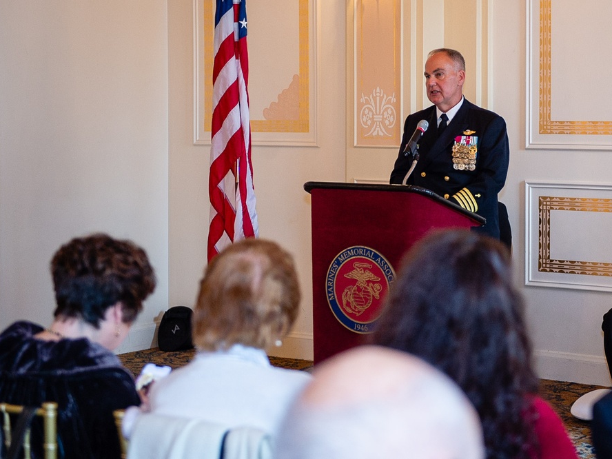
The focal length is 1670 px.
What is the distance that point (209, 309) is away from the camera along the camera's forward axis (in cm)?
322

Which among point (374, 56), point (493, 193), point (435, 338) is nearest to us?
point (435, 338)

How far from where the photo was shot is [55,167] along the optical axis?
1047 centimetres

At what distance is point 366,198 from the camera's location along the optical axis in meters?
7.12

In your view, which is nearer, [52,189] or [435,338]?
[435,338]

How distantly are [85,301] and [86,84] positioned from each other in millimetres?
7258

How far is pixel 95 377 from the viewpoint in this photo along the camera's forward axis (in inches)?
137

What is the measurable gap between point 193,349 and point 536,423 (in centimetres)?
888

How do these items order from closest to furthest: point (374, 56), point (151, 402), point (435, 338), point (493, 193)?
point (435, 338) → point (151, 402) → point (493, 193) → point (374, 56)

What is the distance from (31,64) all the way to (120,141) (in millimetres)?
1296

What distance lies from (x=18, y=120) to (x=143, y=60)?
1.67 meters

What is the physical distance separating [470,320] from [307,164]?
27.8ft

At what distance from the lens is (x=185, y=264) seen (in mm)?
11905

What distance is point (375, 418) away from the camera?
1.22 meters

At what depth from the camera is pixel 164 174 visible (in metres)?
11.9

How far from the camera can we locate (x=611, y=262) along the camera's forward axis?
9144 millimetres

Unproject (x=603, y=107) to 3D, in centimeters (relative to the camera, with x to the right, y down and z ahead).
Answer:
(162, -66, 907)

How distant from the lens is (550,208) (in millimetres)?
9428

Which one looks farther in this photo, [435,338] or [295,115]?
[295,115]

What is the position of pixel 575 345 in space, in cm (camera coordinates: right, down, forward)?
(152, 65, 941)

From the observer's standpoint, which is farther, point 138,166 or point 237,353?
point 138,166

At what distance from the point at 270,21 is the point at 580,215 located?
2.77m

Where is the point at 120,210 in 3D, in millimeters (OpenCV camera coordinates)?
(-1255, -129, 11346)
